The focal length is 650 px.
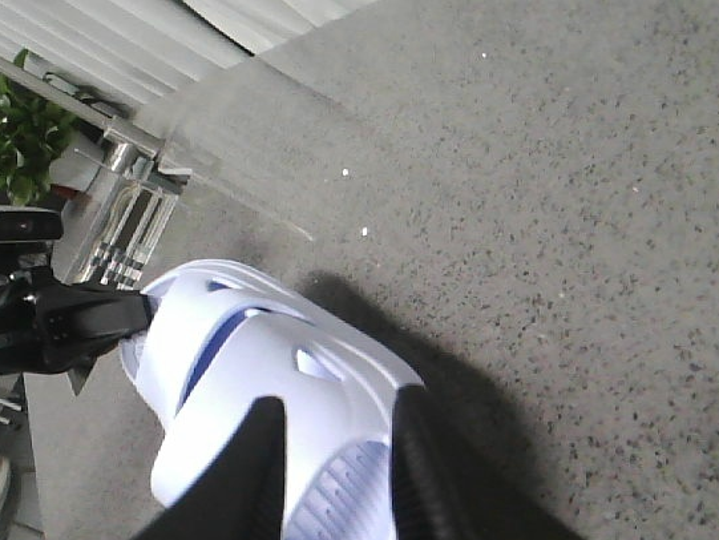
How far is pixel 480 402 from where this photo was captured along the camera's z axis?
28.8 cm

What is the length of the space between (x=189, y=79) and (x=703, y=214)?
1.06 meters

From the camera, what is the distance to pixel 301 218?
1.721 feet

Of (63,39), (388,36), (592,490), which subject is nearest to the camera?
(592,490)

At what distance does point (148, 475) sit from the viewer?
1.779 feet

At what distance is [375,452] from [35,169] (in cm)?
149.2

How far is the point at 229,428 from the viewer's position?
0.889 feet

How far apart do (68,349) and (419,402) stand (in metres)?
0.38

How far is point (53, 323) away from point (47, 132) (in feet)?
4.07

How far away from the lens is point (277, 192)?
593mm

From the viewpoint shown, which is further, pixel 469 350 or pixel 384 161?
pixel 384 161

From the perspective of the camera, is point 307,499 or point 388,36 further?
point 388,36

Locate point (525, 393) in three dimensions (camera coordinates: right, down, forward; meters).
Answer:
(0.068, 0.050, 0.271)

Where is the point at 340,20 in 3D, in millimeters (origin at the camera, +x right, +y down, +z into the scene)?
(-19, -253, 660)

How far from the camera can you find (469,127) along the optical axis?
38.8 cm

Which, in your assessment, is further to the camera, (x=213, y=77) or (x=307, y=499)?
(x=213, y=77)

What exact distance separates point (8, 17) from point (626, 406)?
1.45 meters

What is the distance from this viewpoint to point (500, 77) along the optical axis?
38.7cm

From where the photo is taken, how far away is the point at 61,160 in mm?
1533

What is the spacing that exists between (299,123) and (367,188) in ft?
0.65

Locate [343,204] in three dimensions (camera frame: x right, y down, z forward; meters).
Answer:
(-0.012, -0.048, 0.475)

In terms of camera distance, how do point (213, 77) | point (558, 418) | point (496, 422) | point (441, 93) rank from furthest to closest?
point (213, 77) → point (441, 93) → point (496, 422) → point (558, 418)

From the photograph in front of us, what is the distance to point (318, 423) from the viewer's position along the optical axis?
0.821 feet
